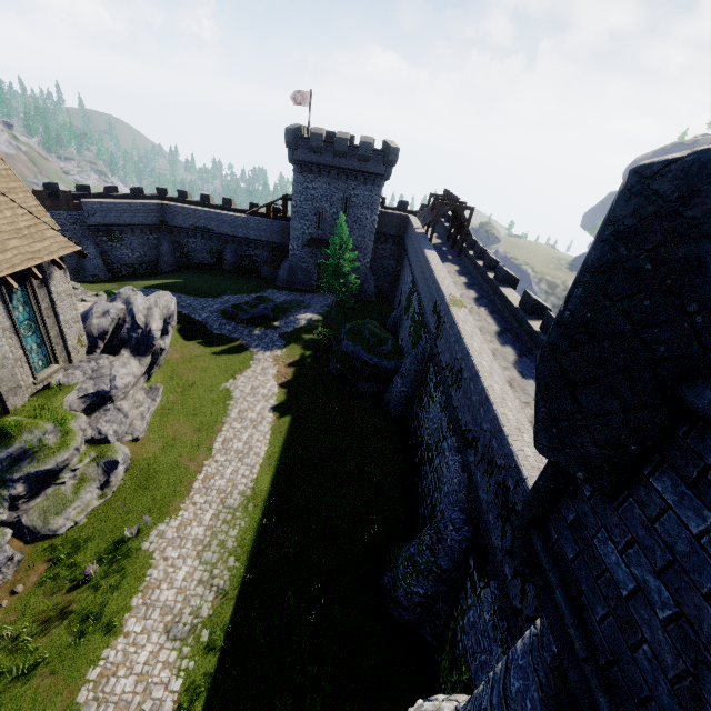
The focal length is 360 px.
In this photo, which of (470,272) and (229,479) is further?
(470,272)

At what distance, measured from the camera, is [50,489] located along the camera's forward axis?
15.5 metres

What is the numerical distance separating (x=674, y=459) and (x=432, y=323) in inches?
778

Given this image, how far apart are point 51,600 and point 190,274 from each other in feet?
121

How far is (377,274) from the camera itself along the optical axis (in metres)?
47.0

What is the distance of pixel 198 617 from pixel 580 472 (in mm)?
16649

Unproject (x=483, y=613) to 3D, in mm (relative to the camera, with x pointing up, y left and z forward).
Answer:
(-7845, -3897, 10797)

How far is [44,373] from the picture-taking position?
1733 cm

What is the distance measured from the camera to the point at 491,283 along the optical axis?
23656 mm

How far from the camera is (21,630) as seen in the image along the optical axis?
1245 centimetres

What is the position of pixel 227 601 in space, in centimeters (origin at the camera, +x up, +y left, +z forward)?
(-995, 519, 1438)

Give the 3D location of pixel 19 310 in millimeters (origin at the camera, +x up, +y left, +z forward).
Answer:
(1989, 14859, 15719)

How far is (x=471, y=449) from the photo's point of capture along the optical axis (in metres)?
12.4

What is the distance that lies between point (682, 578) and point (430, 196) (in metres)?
37.6

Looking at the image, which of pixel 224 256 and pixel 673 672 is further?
pixel 224 256

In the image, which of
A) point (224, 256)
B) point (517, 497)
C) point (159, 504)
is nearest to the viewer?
point (517, 497)

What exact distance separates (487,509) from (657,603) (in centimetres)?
962

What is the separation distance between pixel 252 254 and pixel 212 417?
30117 millimetres

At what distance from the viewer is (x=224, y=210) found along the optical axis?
157 feet

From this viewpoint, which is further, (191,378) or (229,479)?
(191,378)

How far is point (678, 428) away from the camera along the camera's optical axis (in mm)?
1884

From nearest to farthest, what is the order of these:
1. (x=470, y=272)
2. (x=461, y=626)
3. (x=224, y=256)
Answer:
1. (x=461, y=626)
2. (x=470, y=272)
3. (x=224, y=256)

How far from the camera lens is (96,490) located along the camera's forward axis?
55.1 feet
